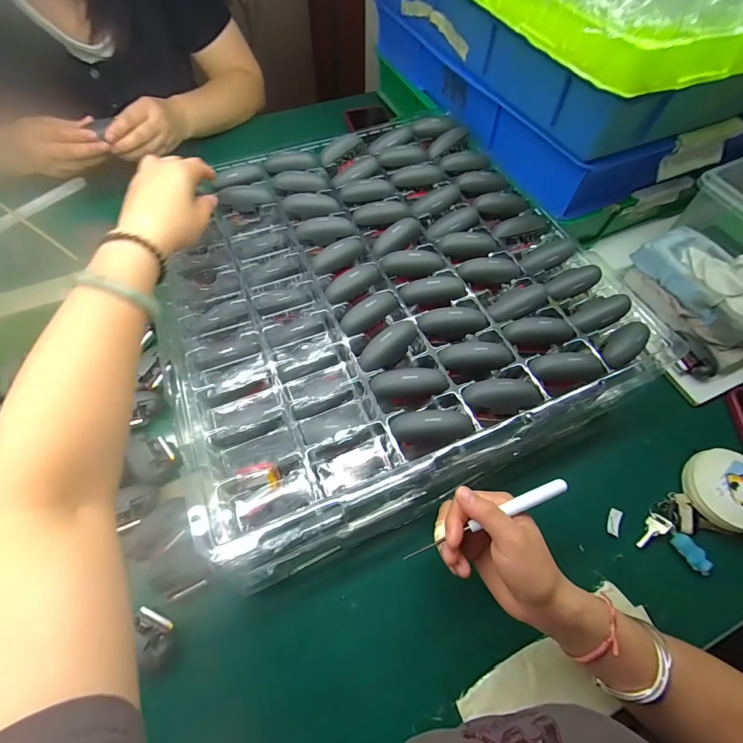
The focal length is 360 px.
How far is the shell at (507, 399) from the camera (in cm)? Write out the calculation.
Endpoints: (463, 397), (543, 397)
Real size ≈ 6.9 cm
Size in pixels = 543 − 463 = 80 px
Distance from the camera = focal length × real size / size in pixels = 360 × 6.9 / 80 = 31.1 cm
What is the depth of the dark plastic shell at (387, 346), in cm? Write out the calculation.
Endpoints: (363, 370), (415, 324)
Real size ≈ 6.5 cm
Size in pixels = √((415 − 363)² + (370 − 324)²) = 69 px
Distance from the camera = focal length × real size / size in pixels = 360 × 6.5 / 69 = 33.9 cm
